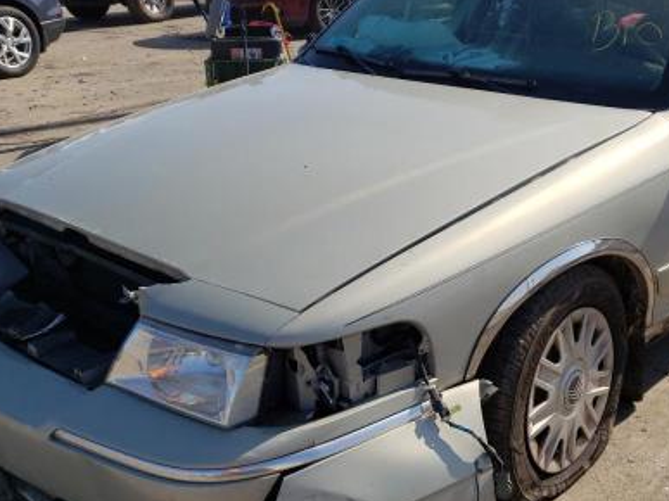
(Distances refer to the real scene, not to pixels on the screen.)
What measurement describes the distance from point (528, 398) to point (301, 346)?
30.5 inches

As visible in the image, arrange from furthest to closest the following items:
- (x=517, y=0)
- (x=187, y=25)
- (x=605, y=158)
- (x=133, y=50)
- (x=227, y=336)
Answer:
(x=187, y=25)
(x=133, y=50)
(x=517, y=0)
(x=605, y=158)
(x=227, y=336)

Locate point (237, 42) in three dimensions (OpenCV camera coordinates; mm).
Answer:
(-645, -1401, 6355)

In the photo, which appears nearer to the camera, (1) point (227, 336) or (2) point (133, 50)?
(1) point (227, 336)

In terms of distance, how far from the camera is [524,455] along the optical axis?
2.57 metres

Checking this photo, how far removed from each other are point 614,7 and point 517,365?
1483 millimetres

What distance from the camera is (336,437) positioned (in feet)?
6.64

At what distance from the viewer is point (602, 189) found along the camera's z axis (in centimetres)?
258

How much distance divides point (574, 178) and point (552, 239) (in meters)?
0.23

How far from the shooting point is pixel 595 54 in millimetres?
3105

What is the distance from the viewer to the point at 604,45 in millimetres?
3111

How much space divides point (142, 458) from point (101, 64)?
9.63 metres

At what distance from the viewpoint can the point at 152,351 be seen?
84.4 inches

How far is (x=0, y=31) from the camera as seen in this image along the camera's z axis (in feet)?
32.3

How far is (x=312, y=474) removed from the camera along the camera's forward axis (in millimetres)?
1974

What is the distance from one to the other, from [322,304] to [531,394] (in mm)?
767

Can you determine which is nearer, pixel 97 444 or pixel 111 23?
pixel 97 444

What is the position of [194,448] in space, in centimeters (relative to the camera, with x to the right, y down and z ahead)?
(-29, 42, 200)

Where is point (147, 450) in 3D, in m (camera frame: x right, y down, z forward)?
(-0.40, 0.43, 2.03)

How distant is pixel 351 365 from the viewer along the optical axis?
2.09 metres

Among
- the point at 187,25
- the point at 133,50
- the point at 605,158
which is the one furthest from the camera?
the point at 187,25

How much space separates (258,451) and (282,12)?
10150mm

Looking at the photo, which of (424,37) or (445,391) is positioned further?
(424,37)
